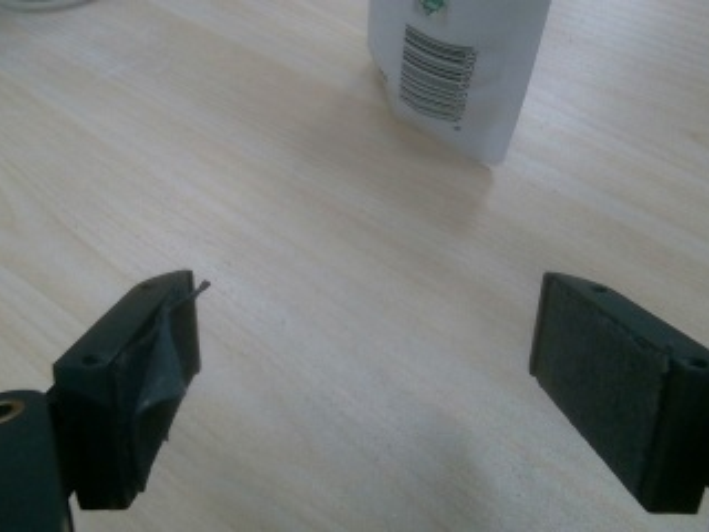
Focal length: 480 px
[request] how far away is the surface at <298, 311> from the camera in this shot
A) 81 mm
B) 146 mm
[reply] B
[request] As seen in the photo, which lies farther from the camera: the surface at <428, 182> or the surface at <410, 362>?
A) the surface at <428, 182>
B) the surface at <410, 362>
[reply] A
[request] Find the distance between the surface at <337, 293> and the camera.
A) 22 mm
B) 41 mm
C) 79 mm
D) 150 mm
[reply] D
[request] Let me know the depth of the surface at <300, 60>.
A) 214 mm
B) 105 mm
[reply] A
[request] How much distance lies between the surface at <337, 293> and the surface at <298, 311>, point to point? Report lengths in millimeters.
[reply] 14 mm
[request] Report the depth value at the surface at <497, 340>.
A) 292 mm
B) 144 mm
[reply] B
